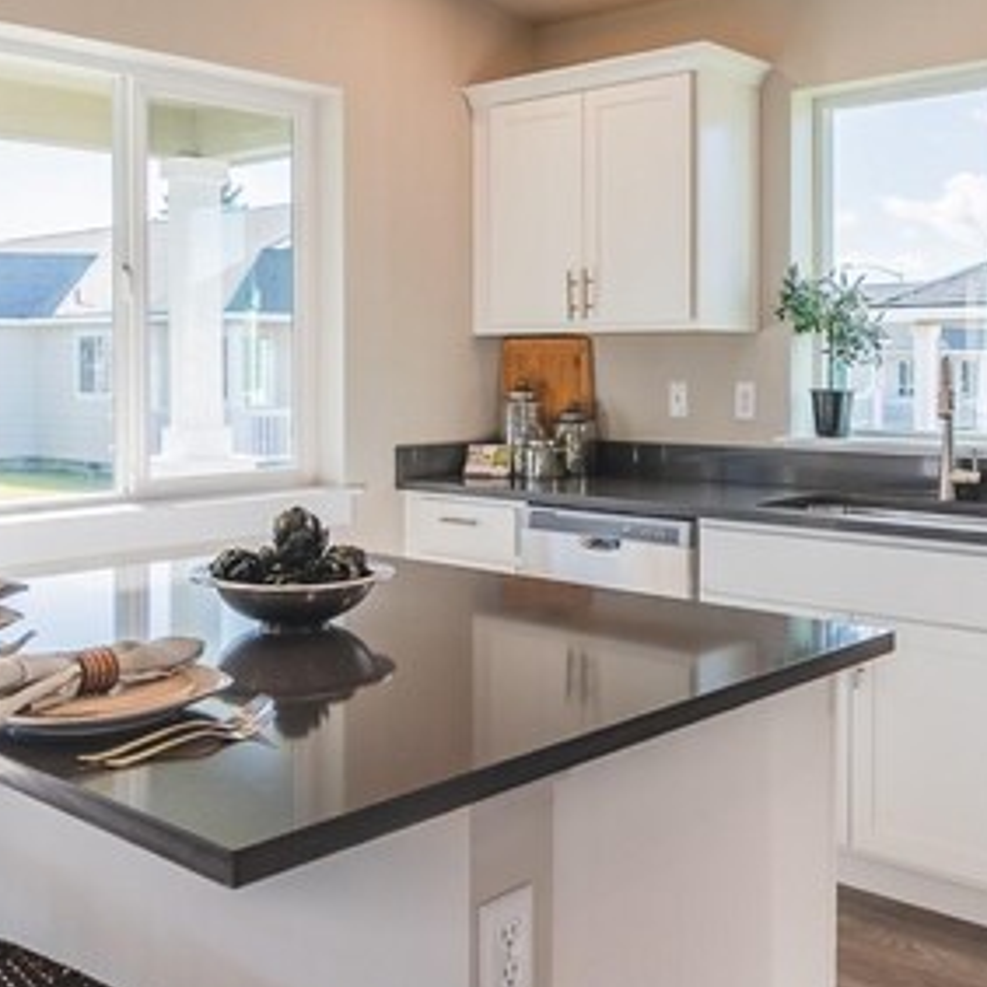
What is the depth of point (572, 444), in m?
4.213
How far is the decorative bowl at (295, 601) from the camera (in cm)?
173.2
